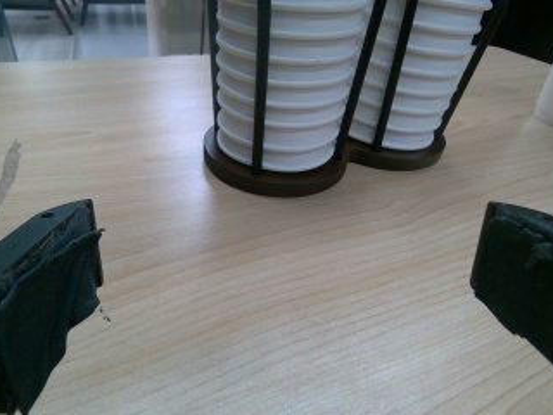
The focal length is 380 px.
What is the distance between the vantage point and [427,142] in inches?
11.90

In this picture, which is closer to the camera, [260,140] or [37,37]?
[260,140]

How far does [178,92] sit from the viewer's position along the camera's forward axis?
1.233 ft

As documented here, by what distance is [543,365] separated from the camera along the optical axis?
17.1cm

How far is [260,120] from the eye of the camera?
22.0 centimetres

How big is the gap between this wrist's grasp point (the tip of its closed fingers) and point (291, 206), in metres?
0.129

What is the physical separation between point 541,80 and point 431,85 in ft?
1.264

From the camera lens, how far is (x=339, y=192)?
0.859 ft

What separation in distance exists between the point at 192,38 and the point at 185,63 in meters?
1.205

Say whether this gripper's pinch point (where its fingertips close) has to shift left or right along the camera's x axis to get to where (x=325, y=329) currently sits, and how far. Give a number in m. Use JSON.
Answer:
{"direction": "right", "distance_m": 0.021}

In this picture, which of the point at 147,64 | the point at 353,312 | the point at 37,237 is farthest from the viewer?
the point at 147,64

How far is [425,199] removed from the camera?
0.267 meters

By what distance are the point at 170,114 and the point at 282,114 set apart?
151 millimetres

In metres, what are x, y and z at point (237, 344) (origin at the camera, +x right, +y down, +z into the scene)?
(-0.017, 0.059, 0.159)

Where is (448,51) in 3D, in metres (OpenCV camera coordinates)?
(0.111, -0.102, 0.252)

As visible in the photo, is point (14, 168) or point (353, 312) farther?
point (14, 168)

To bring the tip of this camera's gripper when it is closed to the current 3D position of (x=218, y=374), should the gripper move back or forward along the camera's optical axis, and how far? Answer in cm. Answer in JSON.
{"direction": "forward", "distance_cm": 3.4}

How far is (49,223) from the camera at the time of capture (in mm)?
71

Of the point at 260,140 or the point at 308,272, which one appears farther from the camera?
the point at 260,140

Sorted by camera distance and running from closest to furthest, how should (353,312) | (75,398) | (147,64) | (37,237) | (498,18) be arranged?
(37,237), (75,398), (353,312), (498,18), (147,64)

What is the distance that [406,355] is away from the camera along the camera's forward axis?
167 millimetres

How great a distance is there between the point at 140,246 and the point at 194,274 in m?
0.036

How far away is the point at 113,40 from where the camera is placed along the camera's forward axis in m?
2.706

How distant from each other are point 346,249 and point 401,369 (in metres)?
0.071

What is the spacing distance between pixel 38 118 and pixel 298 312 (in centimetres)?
27.5

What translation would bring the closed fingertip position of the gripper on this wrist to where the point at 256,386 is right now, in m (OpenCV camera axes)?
(-0.008, 0.062, 0.032)

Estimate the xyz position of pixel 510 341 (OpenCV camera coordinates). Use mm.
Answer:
(107, 61, 179)
